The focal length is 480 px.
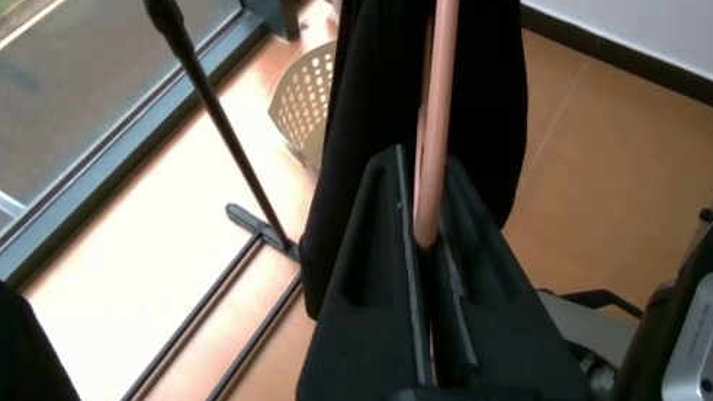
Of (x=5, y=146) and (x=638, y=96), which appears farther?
(x=638, y=96)

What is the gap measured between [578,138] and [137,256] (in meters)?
1.256

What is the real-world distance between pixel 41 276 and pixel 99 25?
65.2cm

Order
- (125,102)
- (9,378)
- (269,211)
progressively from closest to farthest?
(9,378) < (269,211) < (125,102)

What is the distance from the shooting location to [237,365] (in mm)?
1111

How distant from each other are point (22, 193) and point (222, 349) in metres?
0.659

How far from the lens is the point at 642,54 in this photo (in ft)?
4.481

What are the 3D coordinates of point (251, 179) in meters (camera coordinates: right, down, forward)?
(-0.198, -0.041, 0.909)

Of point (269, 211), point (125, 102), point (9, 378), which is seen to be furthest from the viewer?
point (125, 102)

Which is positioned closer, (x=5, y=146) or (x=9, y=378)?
(x=9, y=378)

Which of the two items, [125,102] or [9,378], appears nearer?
[9,378]

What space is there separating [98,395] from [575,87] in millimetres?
1525

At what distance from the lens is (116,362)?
1.138 metres

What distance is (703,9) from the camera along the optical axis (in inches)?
46.53

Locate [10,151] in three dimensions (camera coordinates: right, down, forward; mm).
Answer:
(-821, -117, 1148)

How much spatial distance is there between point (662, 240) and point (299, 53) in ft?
3.875

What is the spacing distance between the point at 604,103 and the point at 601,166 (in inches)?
8.89

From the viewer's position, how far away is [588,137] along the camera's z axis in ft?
4.374

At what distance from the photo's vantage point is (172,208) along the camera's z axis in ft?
4.262

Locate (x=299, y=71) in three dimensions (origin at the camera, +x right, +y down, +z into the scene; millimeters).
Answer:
(-131, -300, 1098)

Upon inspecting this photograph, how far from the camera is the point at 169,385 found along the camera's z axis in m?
1.108

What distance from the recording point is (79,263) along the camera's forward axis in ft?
4.098

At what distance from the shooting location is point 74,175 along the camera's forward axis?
4.267 feet
